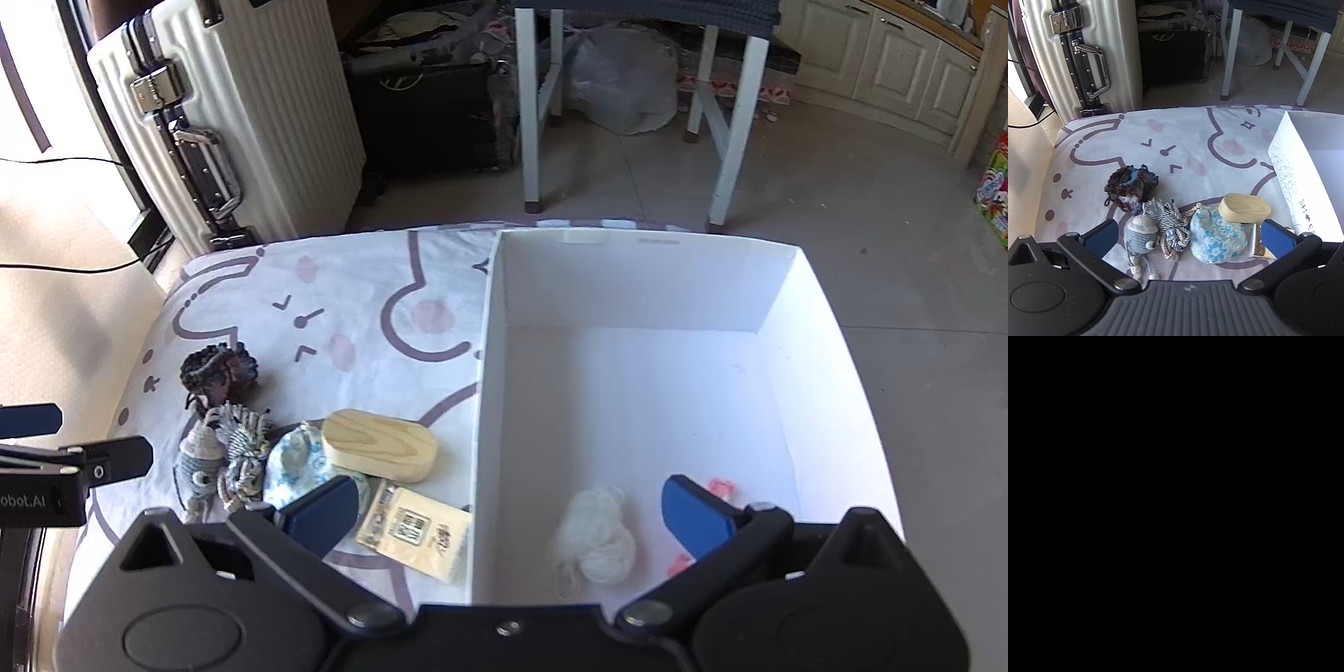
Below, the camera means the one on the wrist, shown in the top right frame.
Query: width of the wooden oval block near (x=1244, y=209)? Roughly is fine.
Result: about 5 cm
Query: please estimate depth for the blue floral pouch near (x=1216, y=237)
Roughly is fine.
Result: about 31 cm
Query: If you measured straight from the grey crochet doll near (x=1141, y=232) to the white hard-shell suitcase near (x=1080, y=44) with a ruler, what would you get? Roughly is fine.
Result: about 40 cm
